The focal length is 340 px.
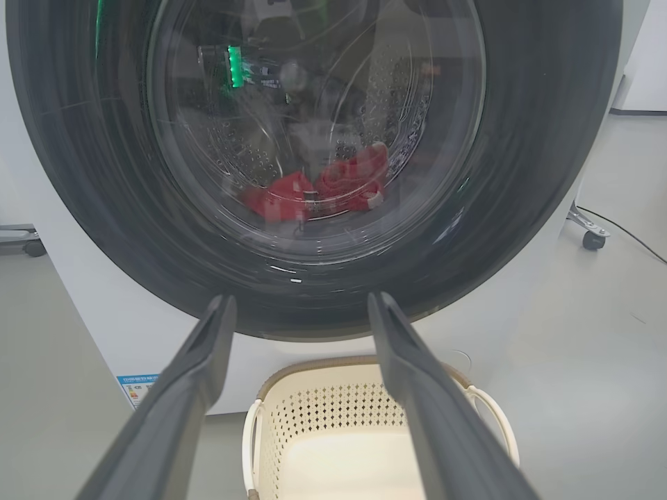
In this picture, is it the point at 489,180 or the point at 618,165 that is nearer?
the point at 489,180

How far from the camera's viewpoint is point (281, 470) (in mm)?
434

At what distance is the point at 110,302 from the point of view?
1.129 feet

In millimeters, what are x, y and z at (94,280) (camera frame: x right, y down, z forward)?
(-249, 33, 326)

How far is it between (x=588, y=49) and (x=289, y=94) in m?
0.24

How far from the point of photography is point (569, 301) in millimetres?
794

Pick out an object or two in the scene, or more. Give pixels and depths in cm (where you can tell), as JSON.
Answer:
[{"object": "cable", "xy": [663, 260]}, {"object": "red clothes", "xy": [349, 184], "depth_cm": 40.9}, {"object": "machine", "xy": [97, 296], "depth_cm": 33.8}]

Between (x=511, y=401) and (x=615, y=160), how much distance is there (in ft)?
5.48

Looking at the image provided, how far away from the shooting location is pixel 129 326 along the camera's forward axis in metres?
0.36

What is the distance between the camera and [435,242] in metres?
0.34

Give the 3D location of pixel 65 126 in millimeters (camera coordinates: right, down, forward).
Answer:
(-192, -89, 218)

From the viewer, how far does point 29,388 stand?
0.52 m

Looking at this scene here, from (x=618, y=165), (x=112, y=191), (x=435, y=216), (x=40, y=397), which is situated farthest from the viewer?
(x=618, y=165)

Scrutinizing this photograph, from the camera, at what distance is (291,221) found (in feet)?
1.31

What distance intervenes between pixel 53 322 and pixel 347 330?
2.212 ft

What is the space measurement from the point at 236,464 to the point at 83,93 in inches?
18.65

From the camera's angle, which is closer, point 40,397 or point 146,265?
point 146,265

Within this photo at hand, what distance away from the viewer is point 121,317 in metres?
0.36
